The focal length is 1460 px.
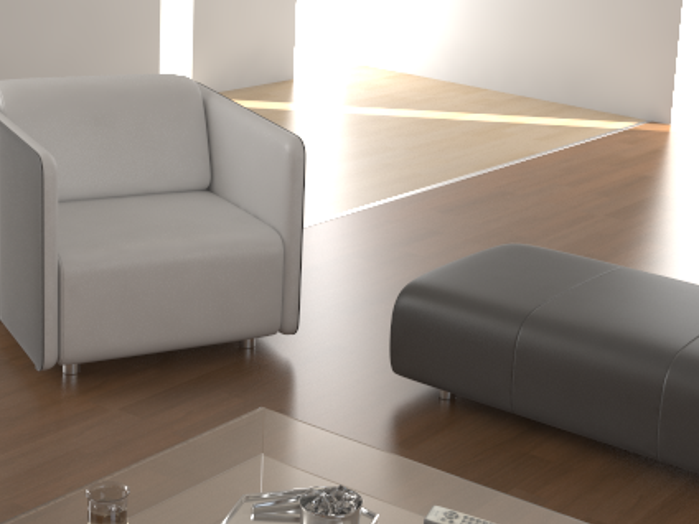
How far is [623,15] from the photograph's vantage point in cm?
788

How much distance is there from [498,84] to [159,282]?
465 cm

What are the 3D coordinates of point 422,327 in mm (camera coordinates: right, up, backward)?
(203, -178, -4042)

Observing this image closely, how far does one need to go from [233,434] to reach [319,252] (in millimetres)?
2254

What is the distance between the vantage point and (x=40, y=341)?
4112 millimetres

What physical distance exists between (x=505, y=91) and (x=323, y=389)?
15.0 feet

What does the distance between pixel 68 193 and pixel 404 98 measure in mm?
3841

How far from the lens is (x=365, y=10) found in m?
9.00

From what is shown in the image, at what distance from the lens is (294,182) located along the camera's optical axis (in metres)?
4.29

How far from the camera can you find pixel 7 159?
13.9 ft

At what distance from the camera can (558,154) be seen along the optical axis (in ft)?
23.2

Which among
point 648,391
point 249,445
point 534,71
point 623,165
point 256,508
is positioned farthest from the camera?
point 534,71

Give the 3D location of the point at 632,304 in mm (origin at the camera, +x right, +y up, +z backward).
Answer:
(765, -116, -3928)

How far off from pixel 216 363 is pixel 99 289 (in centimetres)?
45

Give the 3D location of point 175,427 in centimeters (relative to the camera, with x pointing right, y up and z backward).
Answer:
(-45, -43, -395)

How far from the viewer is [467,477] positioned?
3707 millimetres

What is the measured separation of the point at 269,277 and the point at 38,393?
71 cm

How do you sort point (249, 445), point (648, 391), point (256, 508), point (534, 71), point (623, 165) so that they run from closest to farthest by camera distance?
point (256, 508), point (249, 445), point (648, 391), point (623, 165), point (534, 71)

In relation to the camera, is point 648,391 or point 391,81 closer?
point 648,391

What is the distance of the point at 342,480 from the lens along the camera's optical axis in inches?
118

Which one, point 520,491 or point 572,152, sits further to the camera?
point 572,152

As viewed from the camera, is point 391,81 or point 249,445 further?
point 391,81

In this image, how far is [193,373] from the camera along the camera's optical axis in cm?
430
